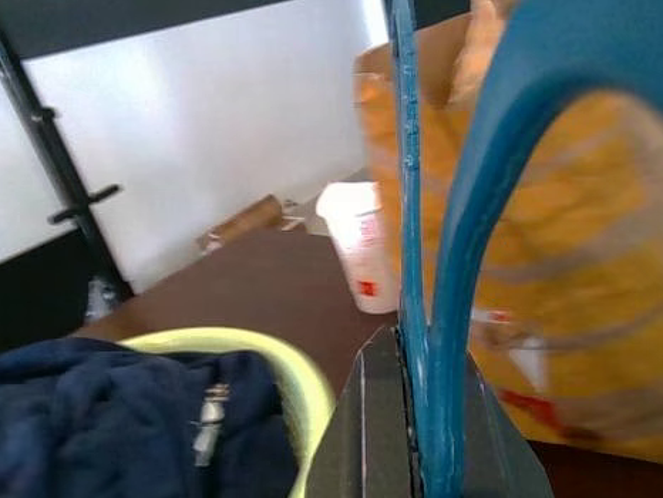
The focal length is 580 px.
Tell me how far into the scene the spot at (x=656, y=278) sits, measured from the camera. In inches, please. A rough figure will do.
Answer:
11 inches
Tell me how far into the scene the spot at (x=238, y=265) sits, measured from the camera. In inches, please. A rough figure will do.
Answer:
32 inches
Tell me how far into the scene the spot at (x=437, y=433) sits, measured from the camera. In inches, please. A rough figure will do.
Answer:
3 inches
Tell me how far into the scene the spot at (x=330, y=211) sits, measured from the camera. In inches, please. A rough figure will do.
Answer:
23 inches
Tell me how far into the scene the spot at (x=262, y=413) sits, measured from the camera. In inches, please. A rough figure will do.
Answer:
15 inches
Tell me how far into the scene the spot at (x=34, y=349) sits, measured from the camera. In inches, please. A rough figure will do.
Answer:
17 inches
